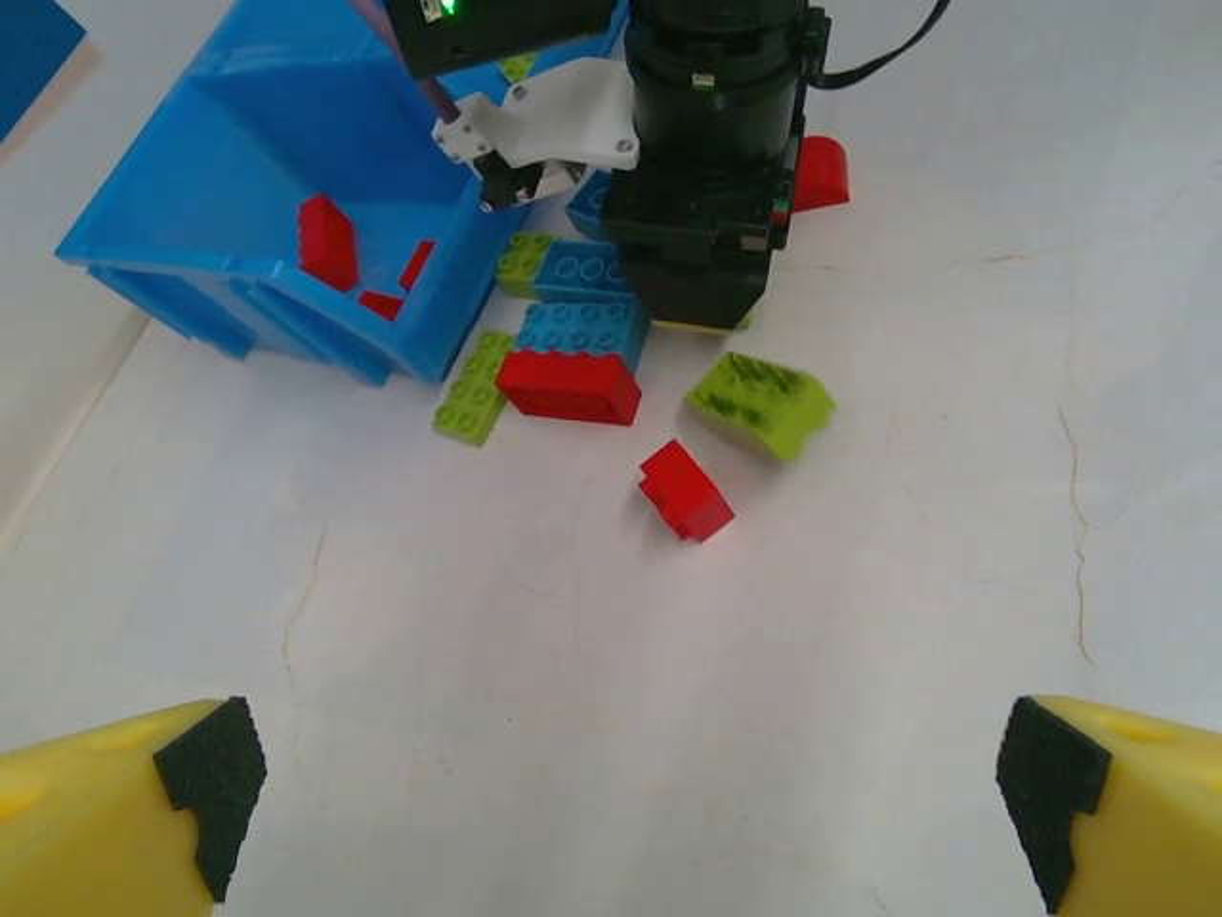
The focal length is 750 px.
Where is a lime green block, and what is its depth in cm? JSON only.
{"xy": [760, 404], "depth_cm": 30.0}
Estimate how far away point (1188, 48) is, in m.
0.336
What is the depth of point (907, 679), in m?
0.269
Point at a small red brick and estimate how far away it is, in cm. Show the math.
Location: (686, 491)
Edges: (651, 455), (714, 534)
Span in the image = √((714 − 651)² + (534 − 455)²) = 101 px
Real span ≈ 4.3 cm
Depth = focal length × real span ÷ span in the image = 750 × 4.3 ÷ 101 = 31.9 cm
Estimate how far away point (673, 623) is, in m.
0.312
